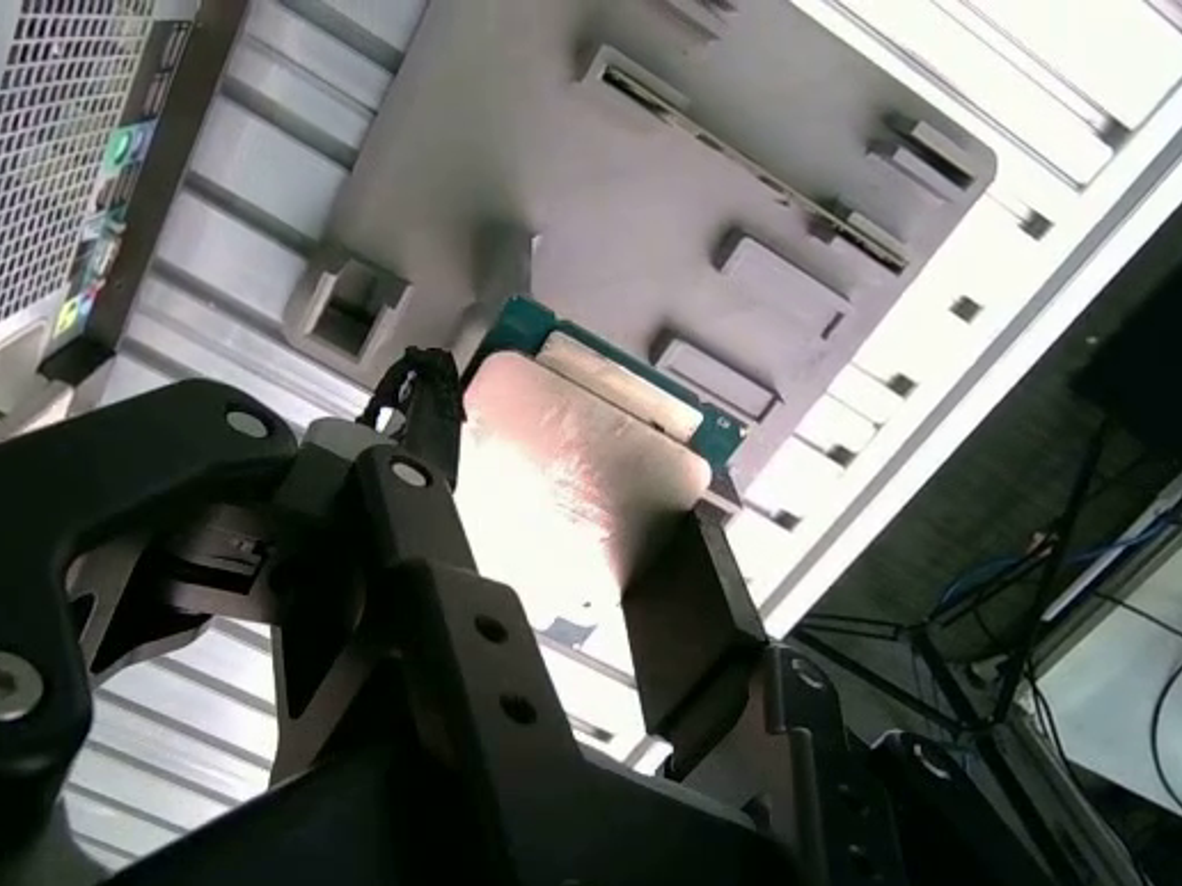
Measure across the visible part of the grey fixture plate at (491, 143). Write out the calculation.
Physical size: about 21.7 cm
Edge pixels: (385, 105), (872, 329)
Size in the image = sqrt((872 - 385)^2 + (329 - 105)^2) = 536 px
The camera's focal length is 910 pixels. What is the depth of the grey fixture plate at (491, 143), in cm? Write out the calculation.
Depth = focal length * physical size / size in the image = 910 * 21.7 / 536 = 36.8 cm
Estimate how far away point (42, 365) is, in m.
0.348
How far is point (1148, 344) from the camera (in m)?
1.174
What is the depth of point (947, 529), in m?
1.380
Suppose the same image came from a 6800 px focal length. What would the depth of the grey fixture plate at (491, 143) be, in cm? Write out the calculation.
Depth = focal length * physical size / size in the image = 6800 * 21.7 / 536 = 275.3 cm
